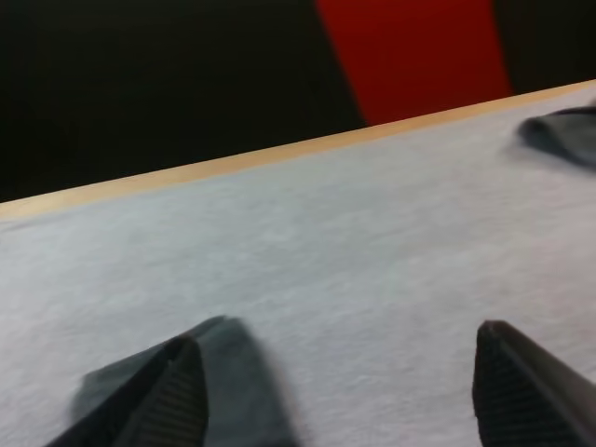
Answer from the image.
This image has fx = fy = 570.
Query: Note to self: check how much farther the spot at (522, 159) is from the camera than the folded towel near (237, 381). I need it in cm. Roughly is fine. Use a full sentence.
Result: Compared with the folded towel near (237, 381), the spot at (522, 159) is farther from the lens by 26 centimeters.
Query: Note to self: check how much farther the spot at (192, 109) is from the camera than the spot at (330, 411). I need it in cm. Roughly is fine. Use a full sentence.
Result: Compared with the spot at (330, 411), the spot at (192, 109) is farther from the lens by 57 centimeters.
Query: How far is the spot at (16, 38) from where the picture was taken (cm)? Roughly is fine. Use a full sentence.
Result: The z-distance from the camera to the spot at (16, 38) is 89 centimeters.
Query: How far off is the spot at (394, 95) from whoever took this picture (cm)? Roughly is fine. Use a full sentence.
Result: The depth of the spot at (394, 95) is 111 centimeters.
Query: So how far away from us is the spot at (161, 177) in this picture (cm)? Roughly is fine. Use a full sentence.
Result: The range from the camera to the spot at (161, 177) is 74 centimeters.
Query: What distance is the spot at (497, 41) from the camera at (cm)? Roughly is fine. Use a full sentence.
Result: Looking through the camera, the spot at (497, 41) is about 109 centimeters away.
